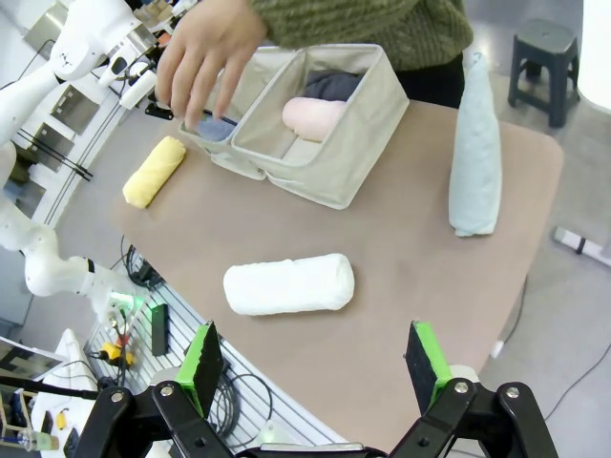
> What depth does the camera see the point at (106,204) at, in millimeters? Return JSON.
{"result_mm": 2978}
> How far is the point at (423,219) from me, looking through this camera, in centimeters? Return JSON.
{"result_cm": 54.6}
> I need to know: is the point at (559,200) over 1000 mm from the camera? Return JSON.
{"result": true}
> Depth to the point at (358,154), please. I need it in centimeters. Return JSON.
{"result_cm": 58.5}
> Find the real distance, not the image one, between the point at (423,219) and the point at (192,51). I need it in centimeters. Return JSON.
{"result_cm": 42.1}
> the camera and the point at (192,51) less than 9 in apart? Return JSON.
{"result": false}
